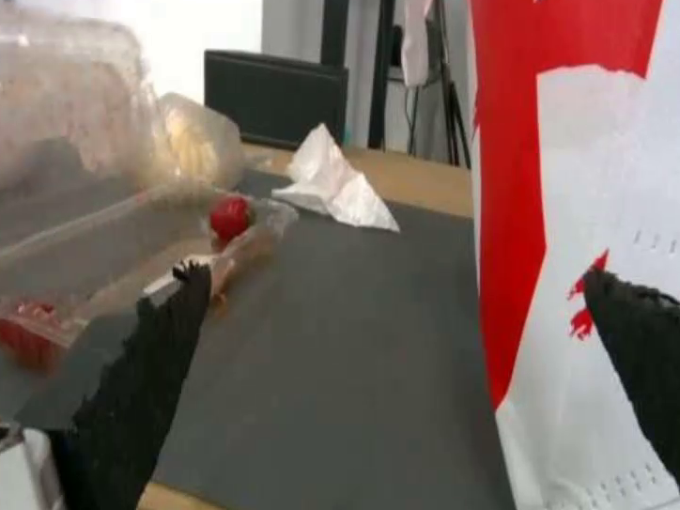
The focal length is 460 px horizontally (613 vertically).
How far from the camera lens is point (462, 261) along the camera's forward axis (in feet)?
1.32

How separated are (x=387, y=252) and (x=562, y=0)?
0.847ft

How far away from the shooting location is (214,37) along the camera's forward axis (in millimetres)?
858

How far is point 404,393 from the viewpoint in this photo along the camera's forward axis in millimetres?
240

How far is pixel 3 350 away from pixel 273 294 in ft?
0.48

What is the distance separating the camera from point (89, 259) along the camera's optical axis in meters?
0.31

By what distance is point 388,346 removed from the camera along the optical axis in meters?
0.28

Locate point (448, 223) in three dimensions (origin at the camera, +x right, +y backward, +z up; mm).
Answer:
(118, -491, 26)

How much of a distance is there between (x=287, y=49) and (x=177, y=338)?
0.89 meters

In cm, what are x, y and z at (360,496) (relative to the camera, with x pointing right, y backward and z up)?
(0.9, -18.4, -7.4)

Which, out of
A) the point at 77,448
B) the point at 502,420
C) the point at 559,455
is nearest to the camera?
the point at 77,448

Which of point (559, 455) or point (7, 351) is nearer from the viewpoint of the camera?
point (559, 455)

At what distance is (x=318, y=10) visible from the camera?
3.401ft

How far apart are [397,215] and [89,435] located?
430 mm

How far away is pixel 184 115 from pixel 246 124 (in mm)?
265

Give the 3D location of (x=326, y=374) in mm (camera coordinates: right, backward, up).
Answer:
(-7, -247, -48)

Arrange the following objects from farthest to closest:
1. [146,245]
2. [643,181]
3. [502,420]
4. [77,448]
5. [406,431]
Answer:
[146,245]
[406,431]
[502,420]
[643,181]
[77,448]

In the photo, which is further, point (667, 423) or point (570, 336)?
point (570, 336)

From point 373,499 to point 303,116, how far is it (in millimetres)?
557

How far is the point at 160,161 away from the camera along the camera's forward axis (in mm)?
427

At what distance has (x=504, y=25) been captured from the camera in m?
0.18

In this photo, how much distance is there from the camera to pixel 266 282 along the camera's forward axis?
0.33 metres

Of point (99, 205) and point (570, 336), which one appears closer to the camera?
point (570, 336)
